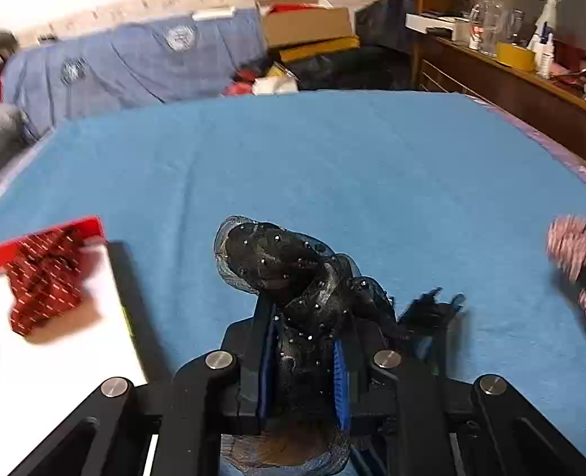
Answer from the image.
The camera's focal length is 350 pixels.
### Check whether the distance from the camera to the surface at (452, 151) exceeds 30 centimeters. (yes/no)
yes

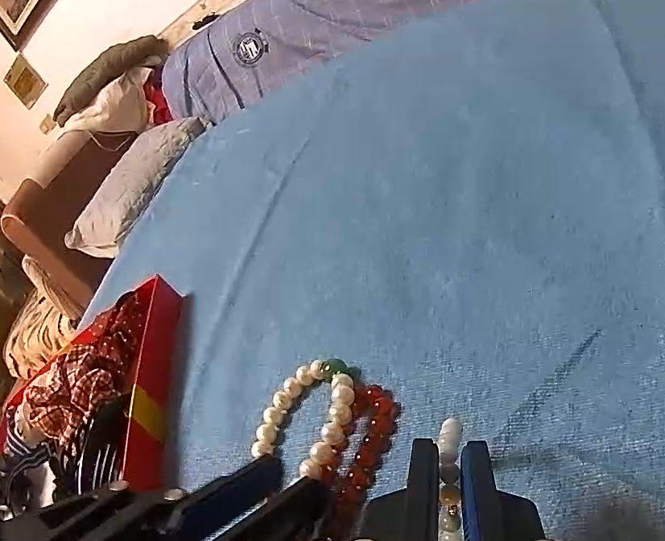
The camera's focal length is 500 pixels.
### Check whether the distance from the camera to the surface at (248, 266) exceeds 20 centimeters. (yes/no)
yes

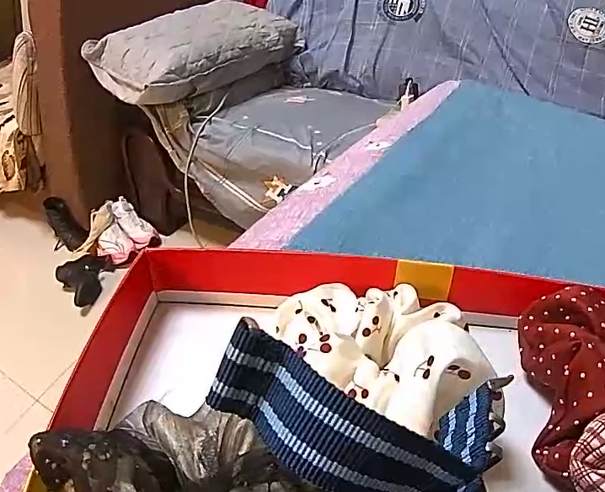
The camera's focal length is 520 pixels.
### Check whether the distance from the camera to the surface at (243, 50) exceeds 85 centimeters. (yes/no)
yes

